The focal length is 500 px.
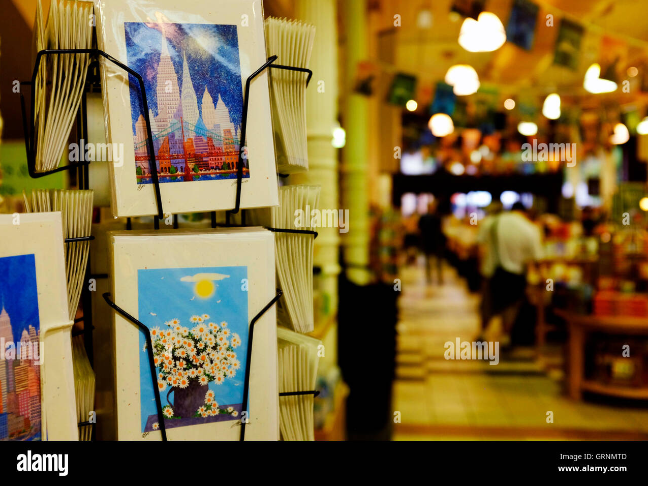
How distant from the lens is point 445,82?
5.36 m

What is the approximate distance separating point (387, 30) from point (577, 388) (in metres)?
4.93

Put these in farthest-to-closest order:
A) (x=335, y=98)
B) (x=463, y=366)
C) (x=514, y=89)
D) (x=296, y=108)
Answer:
(x=514, y=89)
(x=463, y=366)
(x=335, y=98)
(x=296, y=108)

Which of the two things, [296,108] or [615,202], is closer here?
[296,108]

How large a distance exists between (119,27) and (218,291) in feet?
1.35

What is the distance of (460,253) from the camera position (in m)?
11.4

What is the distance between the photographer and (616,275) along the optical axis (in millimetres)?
4144

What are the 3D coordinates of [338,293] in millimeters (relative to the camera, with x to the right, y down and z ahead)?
(68, 231, 2327)

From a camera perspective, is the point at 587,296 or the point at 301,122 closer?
the point at 301,122

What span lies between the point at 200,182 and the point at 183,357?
0.26 m

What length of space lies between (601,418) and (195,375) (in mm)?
3848

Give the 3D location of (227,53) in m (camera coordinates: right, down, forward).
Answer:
(-0.15, -0.29, 0.77)

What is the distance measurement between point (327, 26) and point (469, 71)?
149 inches

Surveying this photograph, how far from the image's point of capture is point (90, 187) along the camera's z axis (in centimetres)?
87

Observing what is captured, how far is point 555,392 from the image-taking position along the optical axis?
4294 millimetres

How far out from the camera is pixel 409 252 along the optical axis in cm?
1453

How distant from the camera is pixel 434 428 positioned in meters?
3.48

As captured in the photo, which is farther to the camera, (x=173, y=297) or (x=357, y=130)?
(x=357, y=130)

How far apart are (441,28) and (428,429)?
21.3ft

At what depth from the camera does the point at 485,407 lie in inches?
152

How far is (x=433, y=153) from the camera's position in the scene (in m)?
14.4

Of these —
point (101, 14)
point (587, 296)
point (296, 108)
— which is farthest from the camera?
point (587, 296)

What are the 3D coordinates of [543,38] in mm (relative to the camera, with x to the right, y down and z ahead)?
(2472, -2298, 5695)
